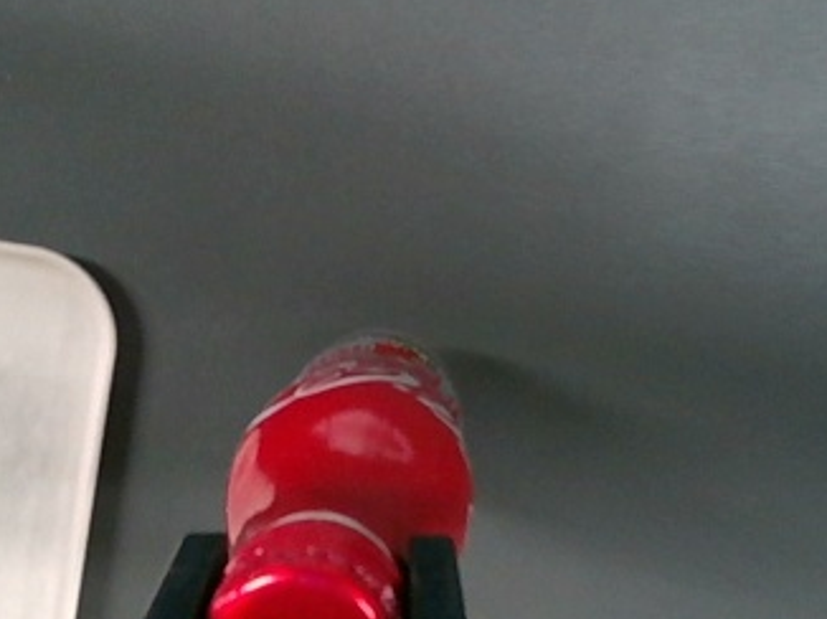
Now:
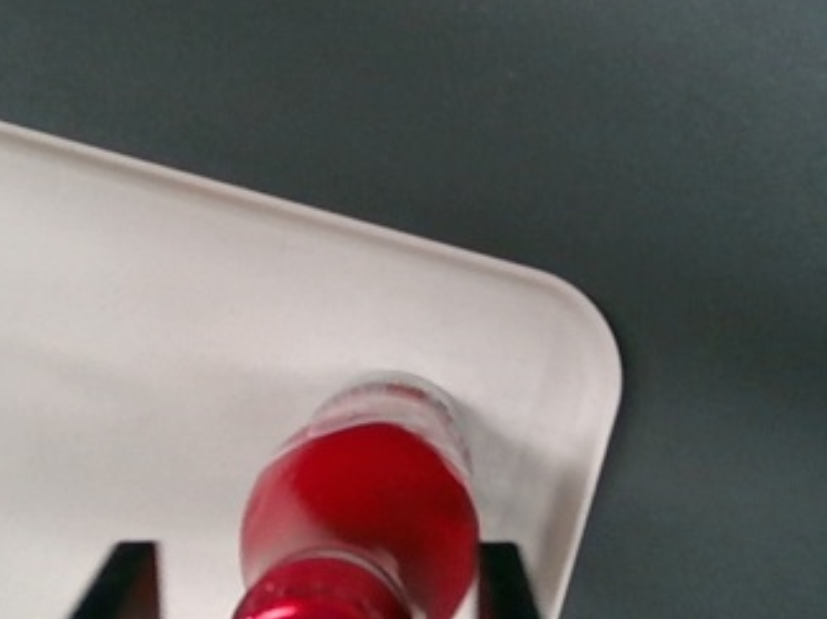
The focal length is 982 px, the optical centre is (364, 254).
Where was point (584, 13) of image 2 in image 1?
[60, 16]
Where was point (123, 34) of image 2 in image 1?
out of view
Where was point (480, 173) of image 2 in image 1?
out of view
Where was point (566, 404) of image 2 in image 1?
[82, 360]
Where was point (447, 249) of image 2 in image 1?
out of view
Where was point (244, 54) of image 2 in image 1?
out of view
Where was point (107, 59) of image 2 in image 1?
out of view
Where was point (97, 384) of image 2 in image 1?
out of view
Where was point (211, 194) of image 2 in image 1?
out of view
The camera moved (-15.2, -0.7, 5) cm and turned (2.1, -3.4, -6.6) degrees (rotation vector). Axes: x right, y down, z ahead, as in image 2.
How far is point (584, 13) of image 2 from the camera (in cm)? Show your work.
Same point in image 1: (60, 16)
Lens distortion: small
Without the rotation = (60, 16) rotated by (-2.1, 3.4, 6.6) degrees = (151, 28)
Shift in x = 151 − 584 = -433 px
Pixels from centre = 151 − 364 = -213 px
Depth = (focal length × move right − pixels from centre × move ahead) ÷ shift = (982 × (-15.2) − (-213) × 5) ÷ (-433) = (-14926.4 − (-1065)) ÷ (-433) = -13861.4 ÷ (-433) = 32.0 cm
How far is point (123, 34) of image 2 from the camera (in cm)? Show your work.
Same point in image 1: out of view, so can't triangulate
Depth by eye ≈ 32.8 cm
